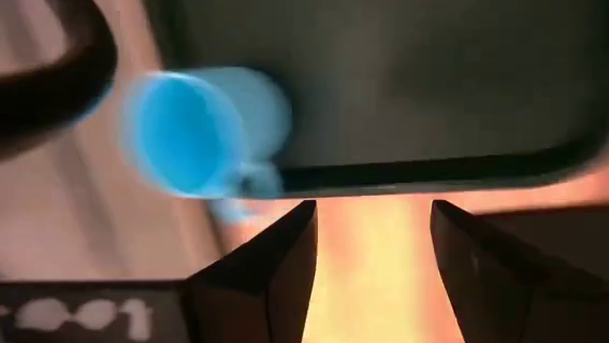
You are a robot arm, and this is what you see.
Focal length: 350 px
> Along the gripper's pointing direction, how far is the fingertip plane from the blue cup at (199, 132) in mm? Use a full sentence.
The fingertips would draw even with the blue cup at (199, 132) after a forward move of 164 mm.
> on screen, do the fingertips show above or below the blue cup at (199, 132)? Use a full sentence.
The fingertips appear below the blue cup at (199, 132) in the photo.
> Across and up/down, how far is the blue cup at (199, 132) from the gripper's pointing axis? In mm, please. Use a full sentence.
Move the gripper 125 mm to the left and 20 mm down.
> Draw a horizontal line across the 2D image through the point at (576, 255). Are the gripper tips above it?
Yes.
